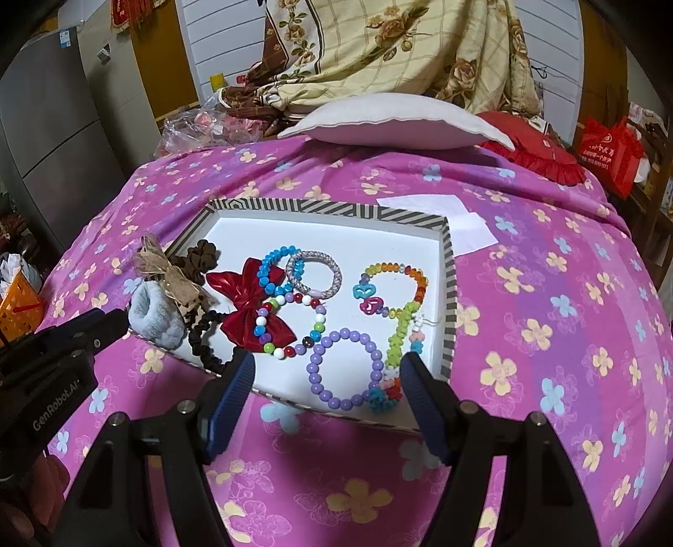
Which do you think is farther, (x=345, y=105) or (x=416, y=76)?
(x=416, y=76)

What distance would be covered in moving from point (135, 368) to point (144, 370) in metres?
0.016

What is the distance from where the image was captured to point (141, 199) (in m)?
0.505

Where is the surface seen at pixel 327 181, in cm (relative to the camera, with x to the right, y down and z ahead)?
(0.5, -17.7, 40.3)

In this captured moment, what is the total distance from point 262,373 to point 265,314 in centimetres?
5.4

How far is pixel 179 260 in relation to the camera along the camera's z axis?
0.284m

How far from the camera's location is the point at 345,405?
185 mm

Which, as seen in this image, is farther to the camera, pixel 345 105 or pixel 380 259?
pixel 345 105

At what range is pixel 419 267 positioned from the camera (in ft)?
0.881

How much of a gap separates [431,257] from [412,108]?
294mm

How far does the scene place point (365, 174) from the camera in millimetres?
409

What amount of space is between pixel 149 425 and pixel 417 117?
0.486 m

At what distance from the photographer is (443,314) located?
214 mm

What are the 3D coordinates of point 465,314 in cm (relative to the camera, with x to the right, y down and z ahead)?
(14.0, 2.7, 22.8)

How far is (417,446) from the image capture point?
0.532 ft

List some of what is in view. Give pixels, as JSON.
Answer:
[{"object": "purple bead bracelet", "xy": [343, 370]}]

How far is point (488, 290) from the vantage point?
24.1 centimetres

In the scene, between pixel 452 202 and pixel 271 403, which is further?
pixel 452 202
